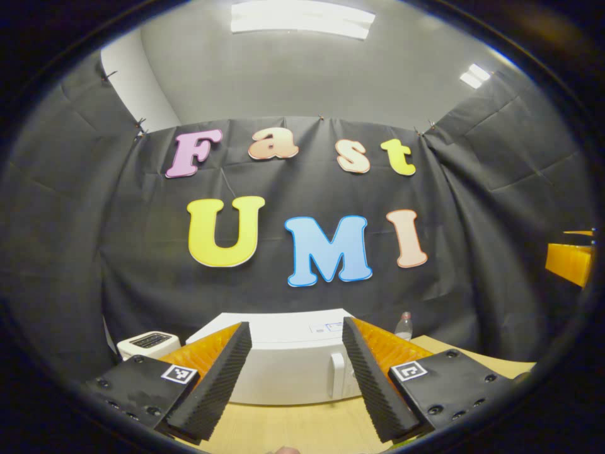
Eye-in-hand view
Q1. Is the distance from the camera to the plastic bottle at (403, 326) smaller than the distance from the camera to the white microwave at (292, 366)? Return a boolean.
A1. false

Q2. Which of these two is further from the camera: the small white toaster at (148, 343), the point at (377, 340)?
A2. the small white toaster at (148, 343)

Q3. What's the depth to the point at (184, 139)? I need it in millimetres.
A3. 951 millimetres

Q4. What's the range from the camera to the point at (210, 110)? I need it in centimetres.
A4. 202 centimetres

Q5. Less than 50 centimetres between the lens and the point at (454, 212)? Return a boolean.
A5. false

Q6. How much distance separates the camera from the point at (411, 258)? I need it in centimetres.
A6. 86 centimetres

